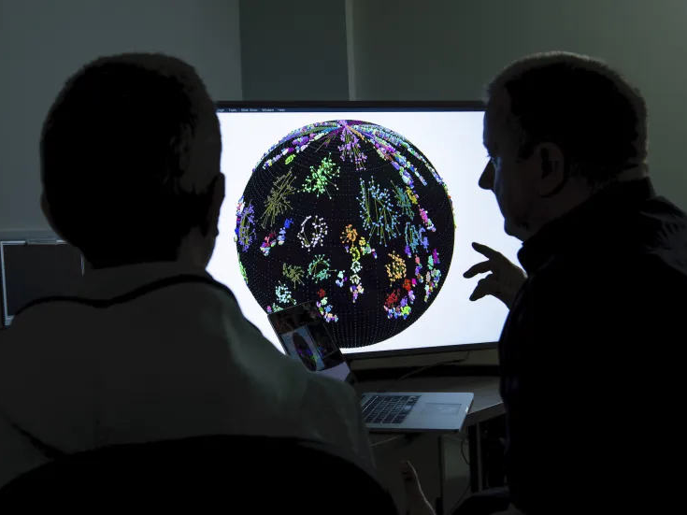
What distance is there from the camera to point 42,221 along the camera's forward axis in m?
2.18

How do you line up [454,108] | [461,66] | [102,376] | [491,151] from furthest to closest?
[461,66]
[454,108]
[491,151]
[102,376]

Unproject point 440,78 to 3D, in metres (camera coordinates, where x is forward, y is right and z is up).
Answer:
(2.67, 0.39, 0.71)

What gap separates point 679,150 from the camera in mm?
2395

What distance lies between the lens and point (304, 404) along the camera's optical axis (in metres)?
0.57

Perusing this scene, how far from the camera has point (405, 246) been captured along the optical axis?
165 cm

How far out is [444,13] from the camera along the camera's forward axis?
8.74 feet

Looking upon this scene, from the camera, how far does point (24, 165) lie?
6.97 ft

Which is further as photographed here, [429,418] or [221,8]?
[221,8]

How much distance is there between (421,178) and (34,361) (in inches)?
50.6

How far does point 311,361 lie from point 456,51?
5.55 ft

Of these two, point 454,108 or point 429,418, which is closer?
point 429,418

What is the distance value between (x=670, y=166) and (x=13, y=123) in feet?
7.35

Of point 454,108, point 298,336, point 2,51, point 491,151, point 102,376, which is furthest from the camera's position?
point 2,51

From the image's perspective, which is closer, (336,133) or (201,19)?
(336,133)

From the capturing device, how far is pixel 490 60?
258cm

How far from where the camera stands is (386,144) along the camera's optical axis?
5.48 ft

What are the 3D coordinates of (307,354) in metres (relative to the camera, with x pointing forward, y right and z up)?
(1.40, -0.08, -0.20)

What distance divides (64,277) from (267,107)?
72 centimetres

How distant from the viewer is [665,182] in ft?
7.94

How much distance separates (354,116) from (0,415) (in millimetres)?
1283

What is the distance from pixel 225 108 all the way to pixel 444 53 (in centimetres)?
137

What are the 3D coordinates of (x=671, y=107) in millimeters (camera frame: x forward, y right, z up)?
(2396, 1164, 531)
